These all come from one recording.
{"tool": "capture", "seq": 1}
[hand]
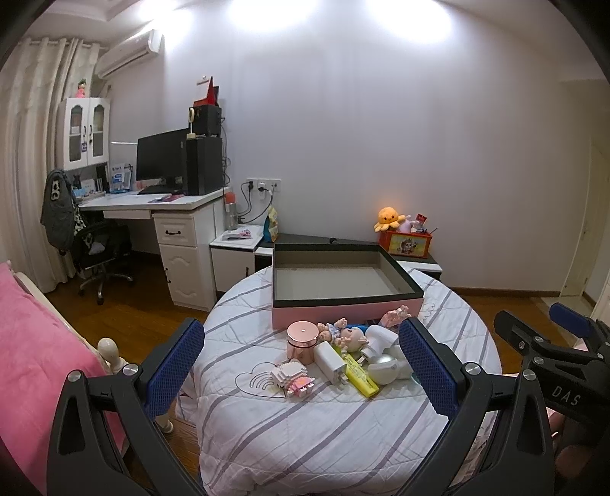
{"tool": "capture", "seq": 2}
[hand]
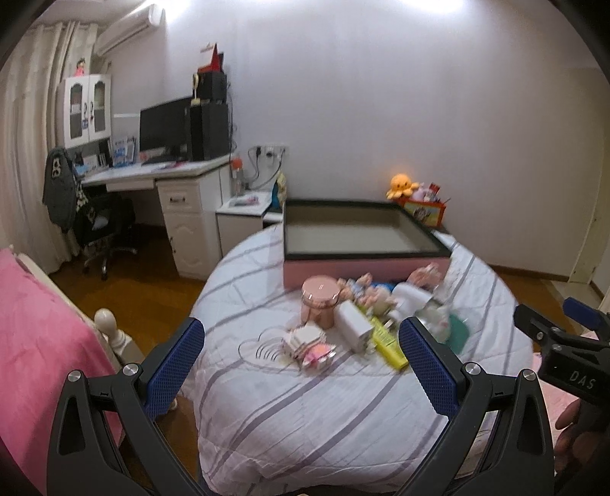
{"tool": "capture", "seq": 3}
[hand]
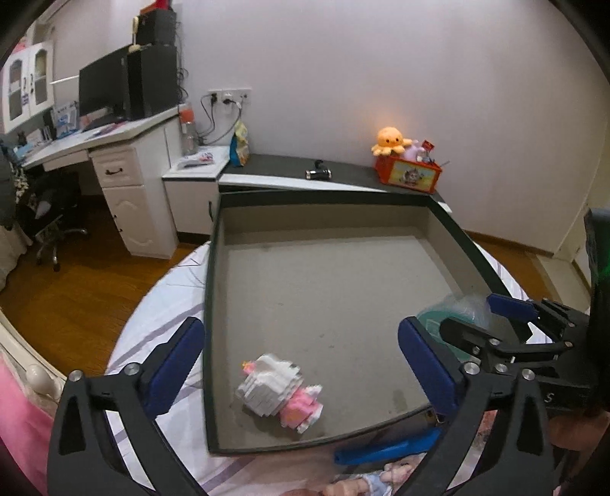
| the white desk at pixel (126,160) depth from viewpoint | 28.8 inches. |
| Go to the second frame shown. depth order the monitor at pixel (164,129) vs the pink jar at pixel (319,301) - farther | The monitor. |
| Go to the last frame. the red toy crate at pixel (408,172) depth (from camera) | 42.0 inches. |
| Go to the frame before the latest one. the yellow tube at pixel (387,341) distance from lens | 9.5 inches. |
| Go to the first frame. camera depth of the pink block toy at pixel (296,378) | 10.6 inches. |
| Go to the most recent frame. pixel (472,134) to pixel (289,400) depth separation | 35.7 inches. |
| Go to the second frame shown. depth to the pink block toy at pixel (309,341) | 9.0 inches. |
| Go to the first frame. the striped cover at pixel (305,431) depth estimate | 8.3 inches. |
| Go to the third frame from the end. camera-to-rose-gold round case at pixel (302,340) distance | 11.8 inches. |
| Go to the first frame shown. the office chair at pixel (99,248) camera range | 50.3 inches. |
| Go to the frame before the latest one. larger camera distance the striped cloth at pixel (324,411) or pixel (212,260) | Pixel (212,260). |
